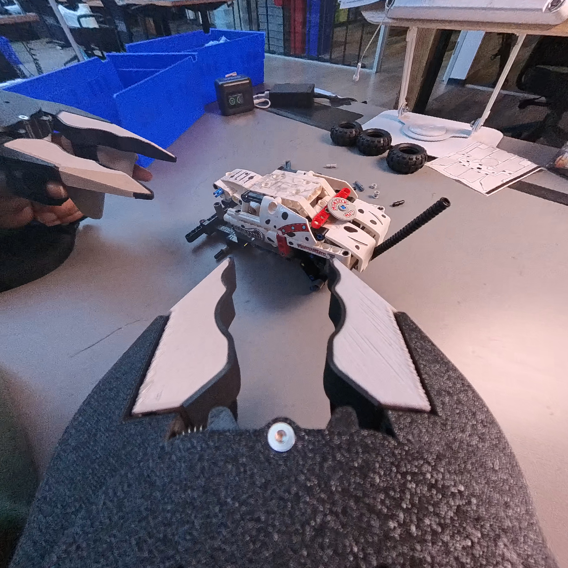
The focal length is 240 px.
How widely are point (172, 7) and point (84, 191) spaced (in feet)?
11.943

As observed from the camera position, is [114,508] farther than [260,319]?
No

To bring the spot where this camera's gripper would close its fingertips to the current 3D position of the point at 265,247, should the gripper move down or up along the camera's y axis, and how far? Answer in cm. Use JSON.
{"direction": "up", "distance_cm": 2.3}

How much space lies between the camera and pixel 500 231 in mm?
278

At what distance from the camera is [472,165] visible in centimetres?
36.3

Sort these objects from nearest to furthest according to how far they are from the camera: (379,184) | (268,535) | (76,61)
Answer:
1. (268,535)
2. (379,184)
3. (76,61)

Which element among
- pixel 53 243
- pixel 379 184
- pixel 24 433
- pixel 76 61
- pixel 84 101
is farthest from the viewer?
pixel 76 61

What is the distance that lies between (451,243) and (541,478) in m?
0.208

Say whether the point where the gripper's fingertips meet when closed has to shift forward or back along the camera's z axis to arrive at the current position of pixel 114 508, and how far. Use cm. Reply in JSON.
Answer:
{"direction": "back", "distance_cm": 11.1}

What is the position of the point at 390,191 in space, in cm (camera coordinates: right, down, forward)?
(15.1, -13.1, 33.8)

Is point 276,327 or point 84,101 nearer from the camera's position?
point 276,327

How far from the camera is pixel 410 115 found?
48.3cm

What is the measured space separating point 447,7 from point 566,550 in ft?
1.709

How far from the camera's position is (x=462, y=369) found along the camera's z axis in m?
0.185

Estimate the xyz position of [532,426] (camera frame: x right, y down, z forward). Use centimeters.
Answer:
(16.7, 9.6, 16.1)

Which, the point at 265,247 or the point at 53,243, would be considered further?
the point at 53,243

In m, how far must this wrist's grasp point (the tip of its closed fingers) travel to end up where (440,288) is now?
0.174

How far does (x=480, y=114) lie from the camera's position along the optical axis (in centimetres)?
225.9

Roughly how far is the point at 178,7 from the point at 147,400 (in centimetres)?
381.8

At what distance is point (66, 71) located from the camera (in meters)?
0.440

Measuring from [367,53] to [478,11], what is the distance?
4.871 metres

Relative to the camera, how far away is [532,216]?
0.958ft

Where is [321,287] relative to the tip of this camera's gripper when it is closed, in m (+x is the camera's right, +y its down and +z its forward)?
(0.038, 0.018, 0.087)

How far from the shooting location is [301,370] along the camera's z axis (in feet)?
0.623

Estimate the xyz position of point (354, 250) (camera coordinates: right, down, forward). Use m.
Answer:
(0.051, -0.024, 0.171)

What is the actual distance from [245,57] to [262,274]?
2.241ft

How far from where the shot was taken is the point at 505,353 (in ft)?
0.629
